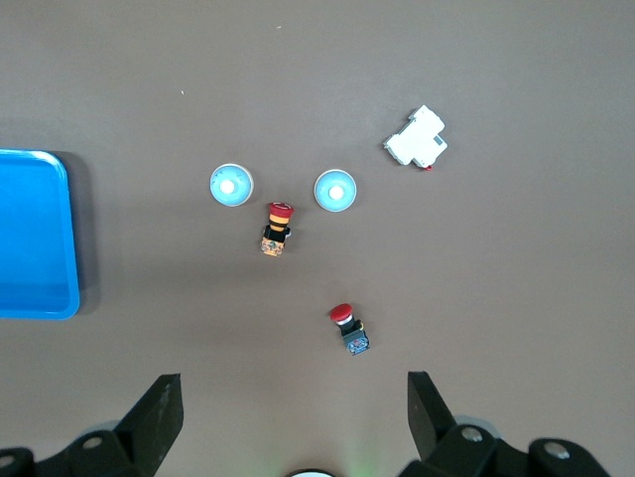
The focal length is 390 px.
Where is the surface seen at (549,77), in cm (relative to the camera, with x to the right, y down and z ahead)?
(33.5, -23.8, 55.5)

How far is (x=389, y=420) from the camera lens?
68.5 cm

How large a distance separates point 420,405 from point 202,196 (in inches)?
20.79

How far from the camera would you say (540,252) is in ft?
2.017

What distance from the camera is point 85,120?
568 millimetres

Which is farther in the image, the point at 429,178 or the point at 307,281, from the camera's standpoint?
the point at 307,281

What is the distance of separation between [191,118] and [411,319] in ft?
1.540

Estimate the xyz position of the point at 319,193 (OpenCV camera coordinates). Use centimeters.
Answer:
(0.0, -6.9, 56.5)

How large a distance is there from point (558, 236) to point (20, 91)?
84.9 cm

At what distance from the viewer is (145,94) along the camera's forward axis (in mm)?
561

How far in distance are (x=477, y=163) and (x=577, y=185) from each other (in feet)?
0.535

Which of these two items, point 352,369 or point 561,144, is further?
point 352,369

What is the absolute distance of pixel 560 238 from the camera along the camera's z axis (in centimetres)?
60.9

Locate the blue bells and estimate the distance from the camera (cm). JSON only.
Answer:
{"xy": [232, 185], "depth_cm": 55.0}

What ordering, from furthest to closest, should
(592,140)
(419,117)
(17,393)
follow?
(17,393)
(592,140)
(419,117)

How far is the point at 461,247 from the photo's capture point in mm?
613

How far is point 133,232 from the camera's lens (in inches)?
23.88

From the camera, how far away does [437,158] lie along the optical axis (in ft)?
1.908
